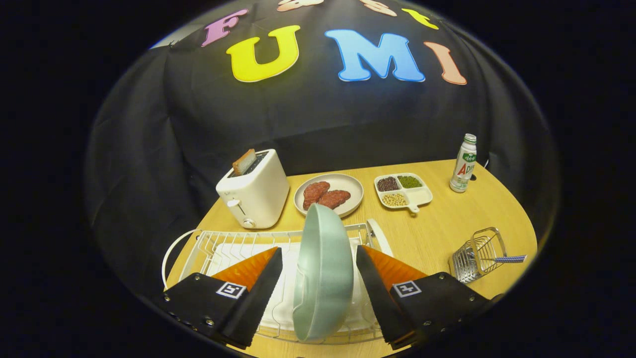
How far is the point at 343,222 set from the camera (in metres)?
0.407

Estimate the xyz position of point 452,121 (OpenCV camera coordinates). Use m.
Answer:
(0.572, -0.325, 0.484)

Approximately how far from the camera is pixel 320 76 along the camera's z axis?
1.417 ft

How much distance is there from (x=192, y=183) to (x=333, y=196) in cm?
77.3

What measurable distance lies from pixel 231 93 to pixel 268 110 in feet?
0.607

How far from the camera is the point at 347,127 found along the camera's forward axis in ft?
1.751

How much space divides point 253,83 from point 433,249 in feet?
2.546

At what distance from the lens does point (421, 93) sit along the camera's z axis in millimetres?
439

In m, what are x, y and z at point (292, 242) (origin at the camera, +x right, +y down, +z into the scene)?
(-0.068, 0.149, 0.344)

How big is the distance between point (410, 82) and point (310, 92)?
0.382 meters

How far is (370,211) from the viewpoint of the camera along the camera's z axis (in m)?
0.420

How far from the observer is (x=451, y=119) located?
18.91 inches

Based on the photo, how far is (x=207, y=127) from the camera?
1.697ft

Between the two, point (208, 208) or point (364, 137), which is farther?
point (208, 208)

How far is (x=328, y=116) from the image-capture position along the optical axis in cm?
51.3

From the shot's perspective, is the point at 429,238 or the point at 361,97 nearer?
the point at 429,238

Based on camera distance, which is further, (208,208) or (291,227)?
(208,208)

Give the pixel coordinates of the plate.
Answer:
(323,271)

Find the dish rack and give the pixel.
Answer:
(208,243)
